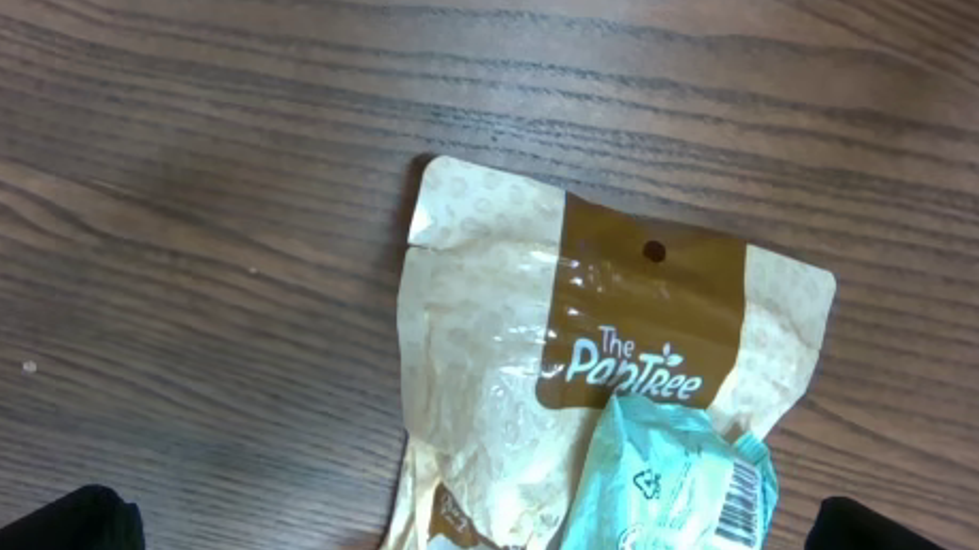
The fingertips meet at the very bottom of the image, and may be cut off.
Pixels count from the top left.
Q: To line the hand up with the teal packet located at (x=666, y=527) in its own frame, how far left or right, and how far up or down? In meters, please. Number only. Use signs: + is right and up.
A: (+0.058, -0.079)
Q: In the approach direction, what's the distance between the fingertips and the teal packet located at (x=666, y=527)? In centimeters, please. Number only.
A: 7.8
